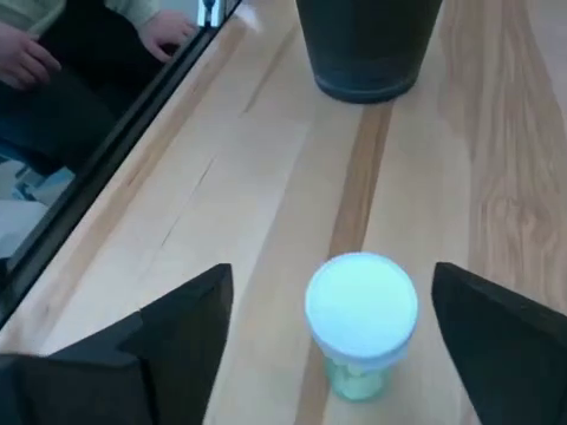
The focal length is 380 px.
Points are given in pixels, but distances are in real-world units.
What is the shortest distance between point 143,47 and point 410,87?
2.840 feet

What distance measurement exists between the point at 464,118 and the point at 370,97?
0.053 m

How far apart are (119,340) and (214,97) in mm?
208

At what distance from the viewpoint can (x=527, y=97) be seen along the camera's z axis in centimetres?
20.8

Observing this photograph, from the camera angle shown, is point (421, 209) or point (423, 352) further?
point (421, 209)

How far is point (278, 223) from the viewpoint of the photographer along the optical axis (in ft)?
0.593

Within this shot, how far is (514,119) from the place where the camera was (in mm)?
199

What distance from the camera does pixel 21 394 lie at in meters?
0.037

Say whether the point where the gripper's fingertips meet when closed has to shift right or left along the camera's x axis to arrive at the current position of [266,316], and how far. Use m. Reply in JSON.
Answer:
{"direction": "left", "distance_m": 0.022}

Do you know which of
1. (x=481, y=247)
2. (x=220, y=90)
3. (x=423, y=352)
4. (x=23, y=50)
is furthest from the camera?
(x=23, y=50)

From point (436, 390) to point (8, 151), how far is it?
1005 millimetres

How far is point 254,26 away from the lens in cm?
29.5

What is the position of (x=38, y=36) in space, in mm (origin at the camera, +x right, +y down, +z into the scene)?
(-505, -364, 805)

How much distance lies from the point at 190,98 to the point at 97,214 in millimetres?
97

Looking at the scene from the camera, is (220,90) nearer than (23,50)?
Yes

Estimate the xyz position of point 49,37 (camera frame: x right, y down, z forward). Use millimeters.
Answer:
(-491, -368, 818)

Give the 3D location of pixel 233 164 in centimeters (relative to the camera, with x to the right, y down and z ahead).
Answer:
(-2.7, -2.6, 20.8)

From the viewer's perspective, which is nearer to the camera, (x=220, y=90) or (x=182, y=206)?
(x=182, y=206)

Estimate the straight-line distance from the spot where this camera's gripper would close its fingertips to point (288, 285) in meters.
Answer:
0.055

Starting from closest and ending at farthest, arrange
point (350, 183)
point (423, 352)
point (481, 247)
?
point (423, 352), point (481, 247), point (350, 183)

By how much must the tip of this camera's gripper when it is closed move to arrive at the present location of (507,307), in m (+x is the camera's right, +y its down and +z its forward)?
(0.029, 0.000, -0.035)

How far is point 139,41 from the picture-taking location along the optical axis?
91.4 cm

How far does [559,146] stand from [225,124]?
0.179m

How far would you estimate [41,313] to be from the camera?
0.170 m

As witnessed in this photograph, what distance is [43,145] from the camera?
815mm

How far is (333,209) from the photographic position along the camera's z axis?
18.1cm

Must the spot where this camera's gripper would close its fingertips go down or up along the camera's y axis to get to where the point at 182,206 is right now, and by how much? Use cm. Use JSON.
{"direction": "up", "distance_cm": 2.3}
